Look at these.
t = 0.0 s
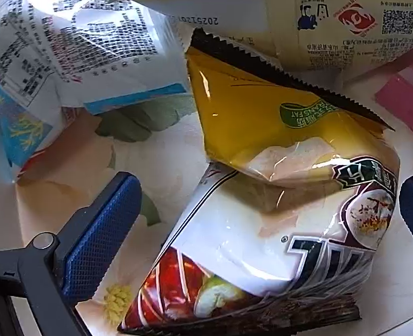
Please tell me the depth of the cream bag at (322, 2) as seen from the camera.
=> Roughly 7.7 centimeters.
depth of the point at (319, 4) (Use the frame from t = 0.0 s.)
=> 7.8 centimeters from the camera.
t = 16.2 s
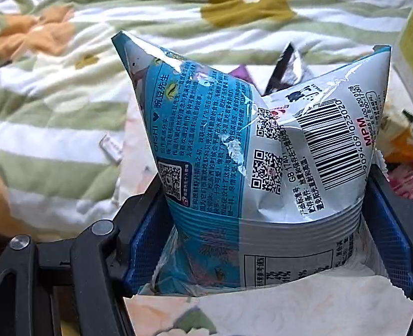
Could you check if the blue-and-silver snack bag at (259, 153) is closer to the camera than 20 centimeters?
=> yep
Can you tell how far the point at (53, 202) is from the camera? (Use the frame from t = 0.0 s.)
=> Looks like 16.2 centimeters.
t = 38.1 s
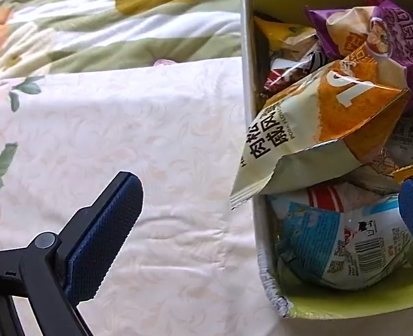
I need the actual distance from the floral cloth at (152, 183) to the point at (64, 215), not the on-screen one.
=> Looks like 10.9 centimeters.
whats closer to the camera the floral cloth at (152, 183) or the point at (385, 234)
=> The point at (385, 234) is nearer.
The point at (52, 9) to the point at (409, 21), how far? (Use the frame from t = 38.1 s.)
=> Looks like 84.8 centimeters.
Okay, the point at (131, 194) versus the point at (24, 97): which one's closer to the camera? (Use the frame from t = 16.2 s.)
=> The point at (131, 194), it seems.
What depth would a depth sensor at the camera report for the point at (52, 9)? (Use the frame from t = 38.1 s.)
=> 70.1 centimeters, roughly.
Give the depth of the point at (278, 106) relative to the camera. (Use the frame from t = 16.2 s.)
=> Roughly 9.0 centimeters.
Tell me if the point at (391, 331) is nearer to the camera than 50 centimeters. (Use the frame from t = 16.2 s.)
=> yep
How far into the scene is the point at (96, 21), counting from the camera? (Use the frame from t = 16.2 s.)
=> Somewhere near 71.9 centimeters.
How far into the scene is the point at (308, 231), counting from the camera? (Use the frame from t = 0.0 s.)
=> It's about 8.7 centimeters away.
